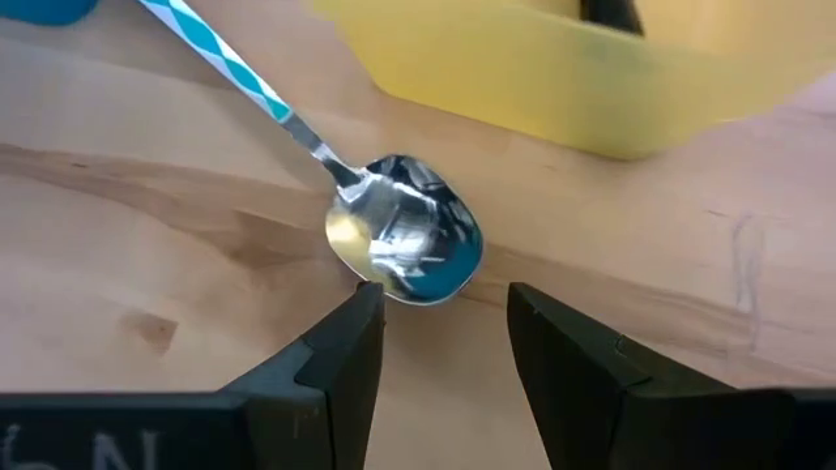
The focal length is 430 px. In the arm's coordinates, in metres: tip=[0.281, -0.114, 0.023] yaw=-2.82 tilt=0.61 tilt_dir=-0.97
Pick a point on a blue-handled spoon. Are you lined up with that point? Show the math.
Blue-handled spoon: pixel (391, 242)
Going straight down, the gripper lands at: (466, 308)
Gap right in the image ≈ -0.022 m
Gap up in the image ≈ 0.020 m
Image right, in the arm's axes = (cos(yaw), sin(yaw)) = (cos(-2.82), sin(-2.82)) = (-0.949, -0.316)
Image up, in the arm's axes = (-sin(yaw), cos(yaw)) = (0.316, -0.949)
Move = gap right × image right + gap up × image up = -0.022 × (-0.949, -0.316) + 0.020 × (0.316, -0.949) = (0.027, -0.012) m
New position = tip + move = (0.281, -0.114) + (0.027, -0.012) = (0.308, -0.126) m
Length of the move = √(0.027² + (-0.012)²) = 0.030 m
Lined up (within 0.02 m)? 0.030 ≥ 0.02, so no
